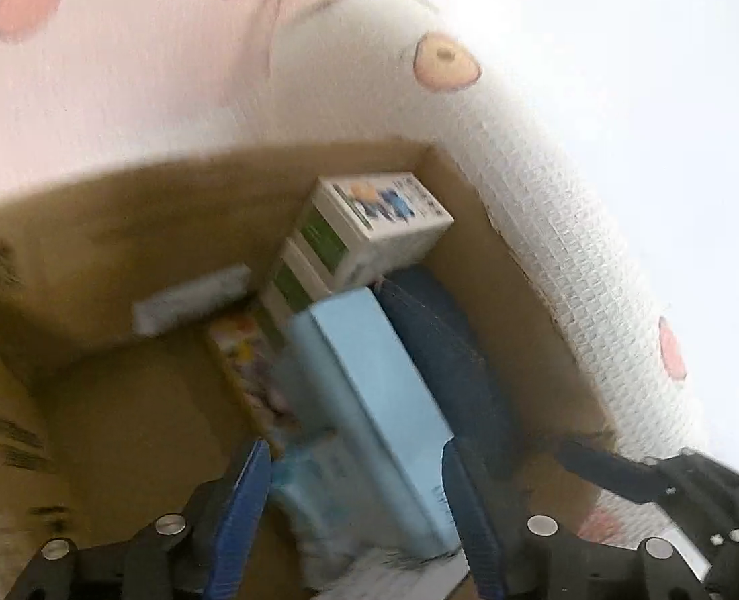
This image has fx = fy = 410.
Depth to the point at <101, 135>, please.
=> roughly 33.1 cm
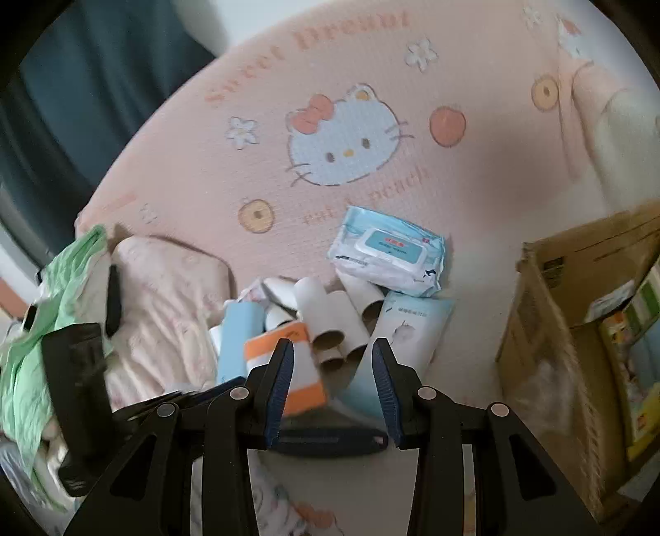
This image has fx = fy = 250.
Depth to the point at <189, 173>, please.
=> roughly 36.1 cm
